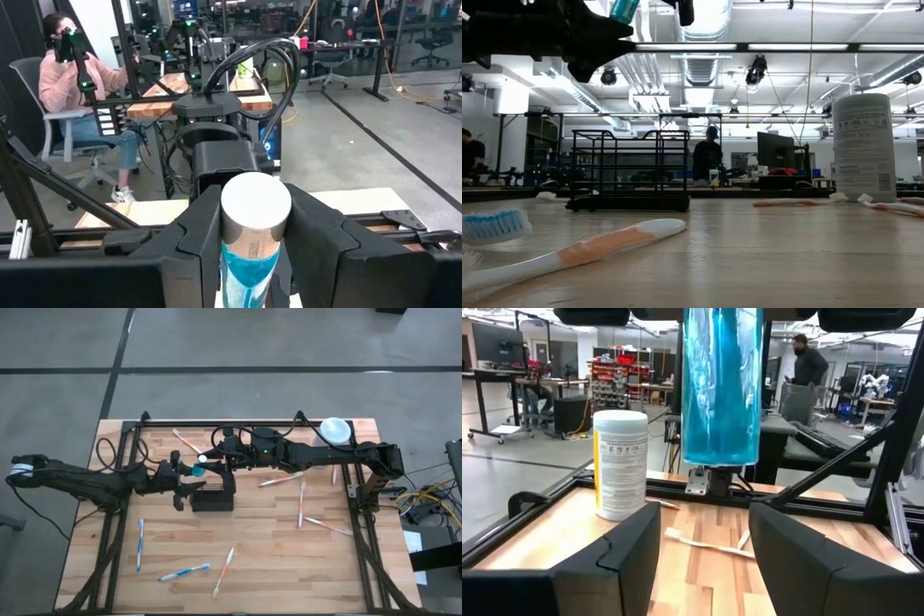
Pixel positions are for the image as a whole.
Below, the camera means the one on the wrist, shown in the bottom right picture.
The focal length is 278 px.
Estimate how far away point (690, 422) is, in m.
0.070
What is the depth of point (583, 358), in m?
4.454
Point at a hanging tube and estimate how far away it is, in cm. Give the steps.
Pixel: (720, 385)
Opposite edges: (682, 386), (760, 387)
Span in the image = √((760 - 682)² + (387 - 386)²) = 78 px
True span ≈ 1.9 cm
Depth = focal length × true span / span in the image = 278 × 1.9 / 78 = 6.8 cm
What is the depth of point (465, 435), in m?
3.686
